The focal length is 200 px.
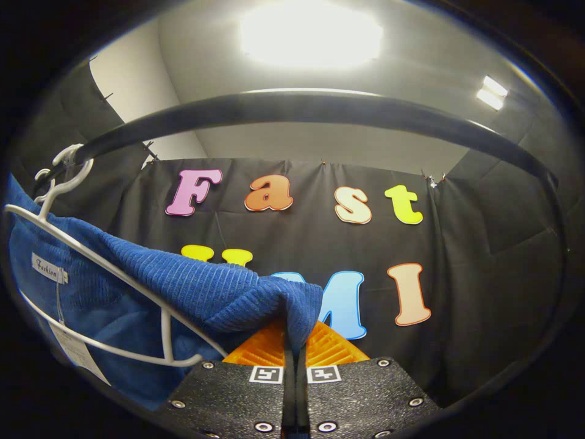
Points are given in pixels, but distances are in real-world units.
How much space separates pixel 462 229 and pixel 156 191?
1.576 m

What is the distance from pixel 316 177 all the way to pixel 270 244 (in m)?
0.478

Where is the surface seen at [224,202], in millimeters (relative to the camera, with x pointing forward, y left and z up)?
(868, 317, 90)

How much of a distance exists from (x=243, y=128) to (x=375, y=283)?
221.7cm

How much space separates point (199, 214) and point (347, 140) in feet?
6.444

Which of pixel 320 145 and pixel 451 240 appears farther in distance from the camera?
pixel 320 145

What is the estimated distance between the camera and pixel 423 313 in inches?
21.76

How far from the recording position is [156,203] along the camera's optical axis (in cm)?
83.4

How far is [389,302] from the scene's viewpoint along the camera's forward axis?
59.4 centimetres

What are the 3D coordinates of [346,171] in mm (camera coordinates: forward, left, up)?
(1021, -298, 302)

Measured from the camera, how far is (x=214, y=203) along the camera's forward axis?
86.5 centimetres

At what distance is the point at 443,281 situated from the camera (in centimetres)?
62.2

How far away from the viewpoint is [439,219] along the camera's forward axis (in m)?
0.826

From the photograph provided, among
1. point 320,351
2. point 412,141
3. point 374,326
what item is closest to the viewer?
point 320,351

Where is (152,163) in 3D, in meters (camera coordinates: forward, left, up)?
(1.010, 0.947, 0.438)

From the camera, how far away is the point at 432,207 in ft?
2.875

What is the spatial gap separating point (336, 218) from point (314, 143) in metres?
1.733

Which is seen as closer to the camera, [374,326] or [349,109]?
[349,109]

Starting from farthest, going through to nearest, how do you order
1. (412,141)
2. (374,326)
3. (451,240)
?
(412,141), (451,240), (374,326)

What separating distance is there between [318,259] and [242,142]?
6.970 ft

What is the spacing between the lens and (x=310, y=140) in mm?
2163

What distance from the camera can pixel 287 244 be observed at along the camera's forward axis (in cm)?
74.6

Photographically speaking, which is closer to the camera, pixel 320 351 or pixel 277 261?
pixel 320 351
